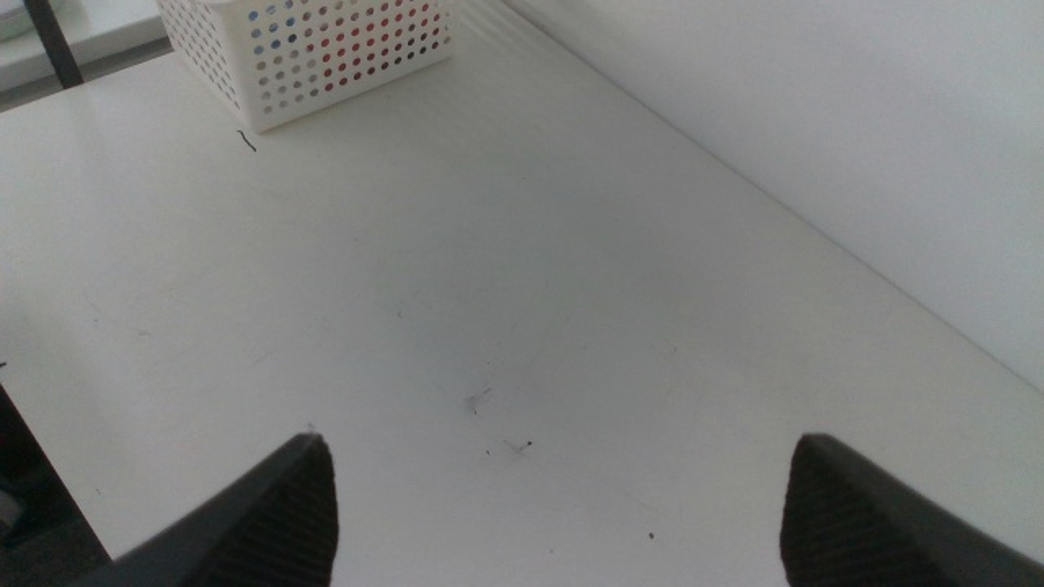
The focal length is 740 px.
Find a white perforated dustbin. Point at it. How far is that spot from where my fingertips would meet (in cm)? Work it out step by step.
Where the fingertips would meet: pixel (556, 496), depth ≈ 11.9 cm
White perforated dustbin: pixel (284, 56), depth ≈ 62.1 cm
Ahead = object depth − fingertip depth = 62.1 − 11.9 = 50.2 cm
Right of the fingertips ≈ -19.7 cm
Down from the fingertips ≈ -23.4 cm
Straight-line distance = √(ahead² + right² + down²) = √(50.2² + (-19.7)² + (-23.4)²) = 58.8 cm
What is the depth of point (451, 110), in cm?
73.0
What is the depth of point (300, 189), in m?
0.639
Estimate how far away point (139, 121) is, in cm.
66.3
